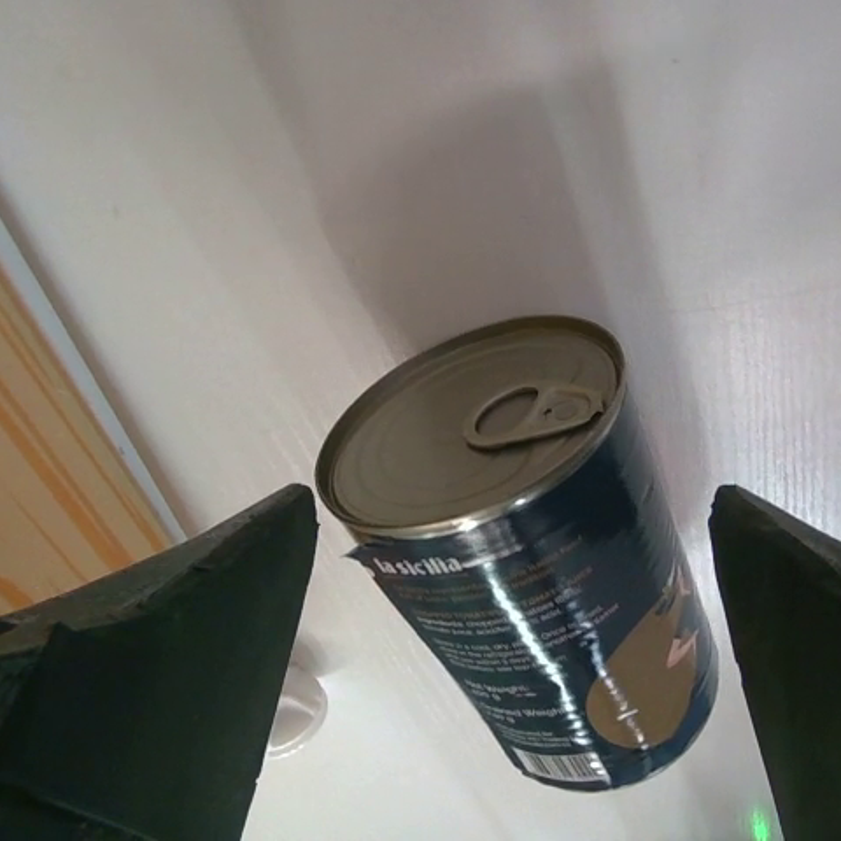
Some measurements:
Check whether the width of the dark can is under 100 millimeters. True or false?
true

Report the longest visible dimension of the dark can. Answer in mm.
126 millimeters

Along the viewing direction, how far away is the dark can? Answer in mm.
141 millimeters

